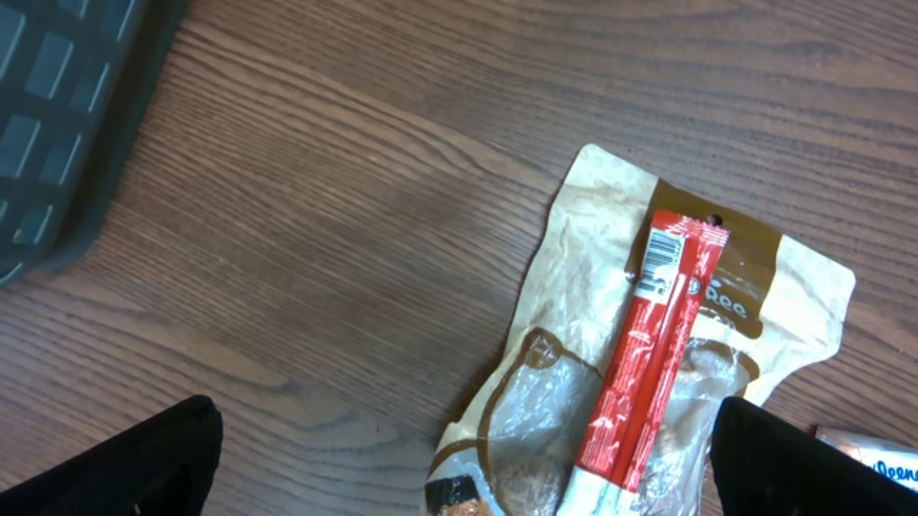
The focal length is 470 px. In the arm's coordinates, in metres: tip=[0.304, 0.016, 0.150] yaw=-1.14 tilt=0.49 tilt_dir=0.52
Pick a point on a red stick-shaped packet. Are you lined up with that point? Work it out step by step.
Red stick-shaped packet: pixel (686, 242)
Spot straight below the gripper: (471, 331)
Offset right in the picture: about 0.099 m
Offset up in the picture: about 0.047 m
Picture right, in the arm's axes = (cos(yaw), sin(yaw)) = (cos(-1.14), sin(-1.14)) = (0.418, -0.909)
Picture up, in the arm's axes = (-sin(yaw), cos(yaw)) = (0.909, 0.418)
Move = offset right * picture right + offset up * picture up = 0.099 * (0.418, -0.909) + 0.047 * (0.909, 0.418) = (0.084, -0.070) m
Goal = tip + move = (0.304, 0.016) + (0.084, -0.070) = (0.388, -0.054) m
Length of the move = sqrt(0.084^2 + (-0.070)^2) = 0.109 m
Lined up (within 0.02 m)? 0.109 >= 0.02, so no
